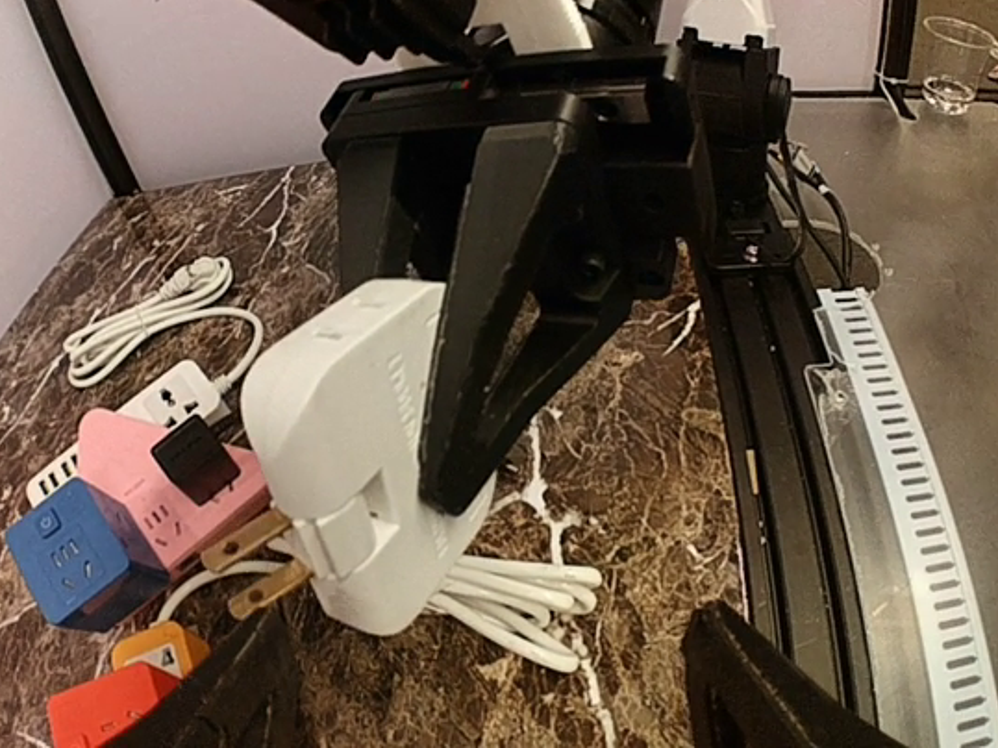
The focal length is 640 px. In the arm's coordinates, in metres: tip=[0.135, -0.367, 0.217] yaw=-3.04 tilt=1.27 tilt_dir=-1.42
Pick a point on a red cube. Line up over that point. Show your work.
Red cube: at (93, 711)
Where the gripper would land: below the picture
Gap right in the picture ≈ -0.183 m
Gap up in the picture ≈ -0.001 m
Picture right, in the arm's axes = (cos(yaw), sin(yaw)) = (cos(-3.04), sin(-3.04)) = (-0.995, -0.101)
Picture up, in the arm's axes = (-sin(yaw), cos(yaw)) = (0.101, -0.995)
Move = gap right × picture right + gap up × picture up = -0.183 × (-0.995, -0.101) + (-0.001) × (0.101, -0.995) = (0.182, 0.019) m
Goal = tip + move = (0.135, -0.367) + (0.182, 0.019) = (0.317, -0.348) m
Distance to move = √(0.182² + 0.019²) = 0.183 m
Lined up to begin with (within 0.02 m)? 0.183 ≥ 0.02, so no
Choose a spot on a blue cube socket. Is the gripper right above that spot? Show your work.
Blue cube socket: at (87, 576)
Where the gripper would land: below the picture
Gap right in the picture ≈ -0.216 m
Gap up in the picture ≈ 0.065 m
Picture right, in the arm's axes = (cos(yaw), sin(yaw)) = (cos(-3.04), sin(-3.04)) = (-0.995, -0.101)
Picture up, in the arm's axes = (-sin(yaw), cos(yaw)) = (0.101, -0.995)
Move = gap right × picture right + gap up × picture up = -0.216 × (-0.995, -0.101) + 0.065 × (0.101, -0.995) = (0.221, -0.043) m
Goal = tip + move = (0.135, -0.367) + (0.221, -0.043) = (0.356, -0.410) m
Distance to move = √(0.221² + (-0.043)²) = 0.225 m
Lined up (within 0.02 m)? 0.225 ≥ 0.02, so no
